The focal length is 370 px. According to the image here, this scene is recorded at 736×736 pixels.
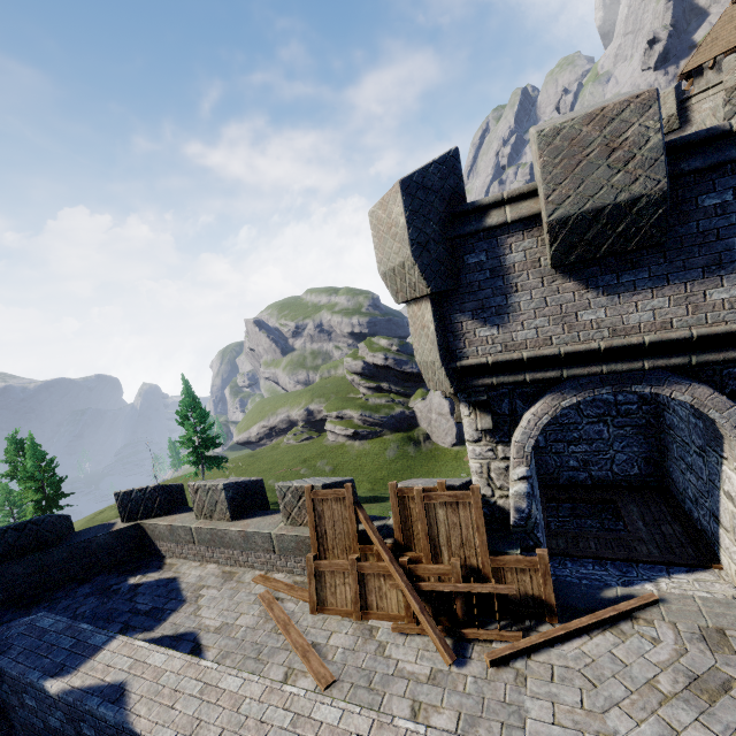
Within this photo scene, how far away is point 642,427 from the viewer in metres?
9.23

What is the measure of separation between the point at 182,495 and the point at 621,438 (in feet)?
42.0

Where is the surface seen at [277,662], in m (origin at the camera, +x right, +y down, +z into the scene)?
(-1.54, 5.03, 6.28)

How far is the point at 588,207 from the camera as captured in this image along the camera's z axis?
4801 millimetres

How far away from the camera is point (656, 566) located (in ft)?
22.5

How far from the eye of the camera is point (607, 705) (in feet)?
15.4

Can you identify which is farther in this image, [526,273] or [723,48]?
[723,48]

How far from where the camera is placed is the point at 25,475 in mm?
38906

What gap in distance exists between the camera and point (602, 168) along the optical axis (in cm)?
467

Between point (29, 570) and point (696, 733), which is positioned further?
point (29, 570)

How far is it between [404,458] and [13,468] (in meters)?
46.7

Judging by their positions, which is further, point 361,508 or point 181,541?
point 181,541

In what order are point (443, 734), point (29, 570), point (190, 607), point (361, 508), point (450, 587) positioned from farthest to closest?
point (29, 570) → point (190, 607) → point (361, 508) → point (450, 587) → point (443, 734)

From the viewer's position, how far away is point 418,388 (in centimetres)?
6500

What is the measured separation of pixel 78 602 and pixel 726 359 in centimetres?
1399

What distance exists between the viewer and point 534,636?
18.7 ft

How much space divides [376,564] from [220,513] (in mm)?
4878

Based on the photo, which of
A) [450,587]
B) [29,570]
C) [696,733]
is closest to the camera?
[696,733]

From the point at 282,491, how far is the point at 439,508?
3.85 metres

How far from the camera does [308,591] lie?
7.27 m

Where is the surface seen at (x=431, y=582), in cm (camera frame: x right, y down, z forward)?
(112, 376, 645)

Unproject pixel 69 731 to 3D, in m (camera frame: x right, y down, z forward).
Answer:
(-4.32, 5.27, 5.33)

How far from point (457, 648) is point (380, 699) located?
4.65 feet
